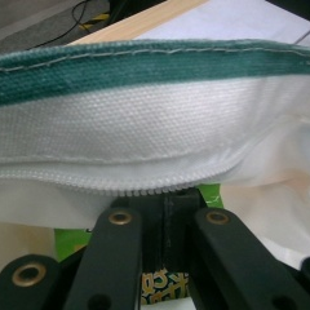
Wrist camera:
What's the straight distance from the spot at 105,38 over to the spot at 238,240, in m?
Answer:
They're about 0.412m apart.
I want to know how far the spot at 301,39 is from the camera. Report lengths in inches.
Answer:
It's 18.0in away.
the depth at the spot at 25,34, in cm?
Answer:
About 143.6cm from the camera.
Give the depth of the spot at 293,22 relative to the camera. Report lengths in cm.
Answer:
Maybe 48.9cm.
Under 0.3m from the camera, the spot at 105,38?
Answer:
Nope.
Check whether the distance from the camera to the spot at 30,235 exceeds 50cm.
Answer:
Nope.
